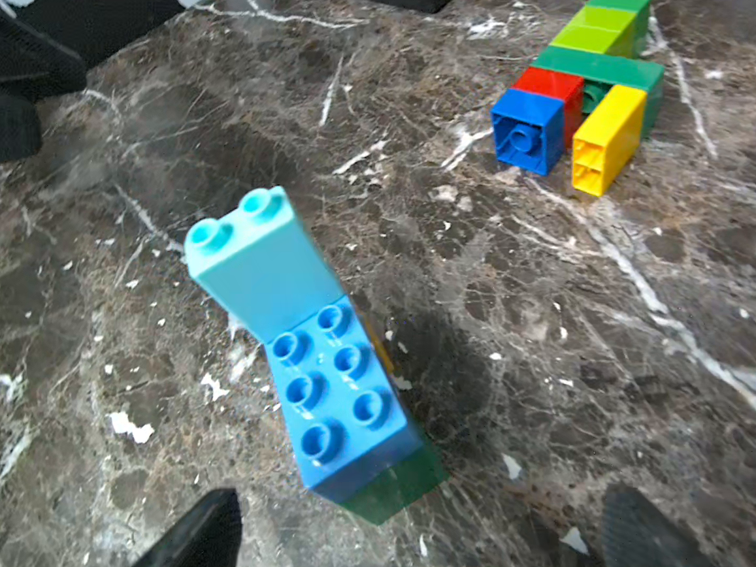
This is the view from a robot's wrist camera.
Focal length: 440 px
(1) If this shot were printed on clear film and looked at from the back, would the blue brick @ (255, 259) appear on the right or left of the green brick @ (415, 477)?
Solution: right
(2) Sorting the blue brick @ (255, 259) and the green brick @ (415, 477) by pixel x in ascending order, which comes first, the green brick @ (415, 477) or the blue brick @ (255, 259)?
Solution: the blue brick
